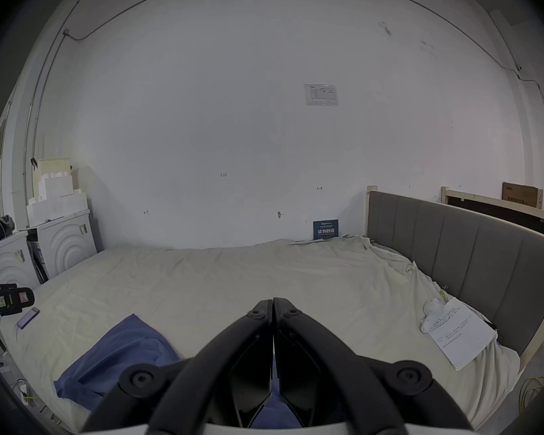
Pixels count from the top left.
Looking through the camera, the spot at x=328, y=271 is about 76.9 cm away.
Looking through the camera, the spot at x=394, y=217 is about 81.4 cm away.
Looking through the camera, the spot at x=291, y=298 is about 61.9 cm away.
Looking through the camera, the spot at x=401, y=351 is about 31.9 cm away.
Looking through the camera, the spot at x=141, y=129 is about 109.1 cm away.
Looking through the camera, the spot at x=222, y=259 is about 98.4 cm away.
